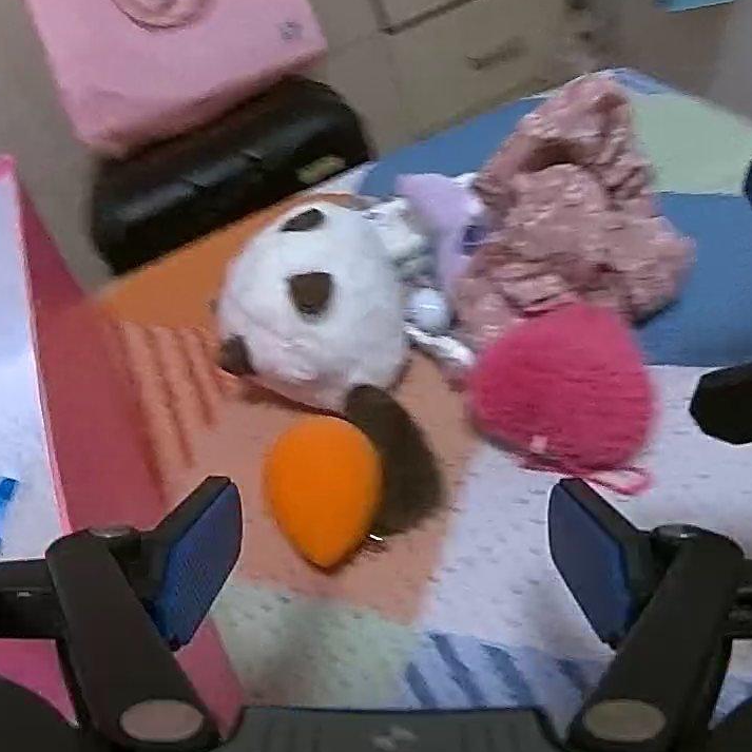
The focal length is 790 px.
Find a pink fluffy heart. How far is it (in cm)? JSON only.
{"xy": [564, 392], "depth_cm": 25.3}
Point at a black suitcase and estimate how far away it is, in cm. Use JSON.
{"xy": [232, 166], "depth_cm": 88.3}
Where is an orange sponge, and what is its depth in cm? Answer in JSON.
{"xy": [322, 477], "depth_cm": 24.7}
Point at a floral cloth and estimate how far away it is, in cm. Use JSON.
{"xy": [570, 218], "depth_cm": 26.5}
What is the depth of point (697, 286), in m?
0.31
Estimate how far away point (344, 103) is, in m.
0.93
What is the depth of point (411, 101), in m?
1.20
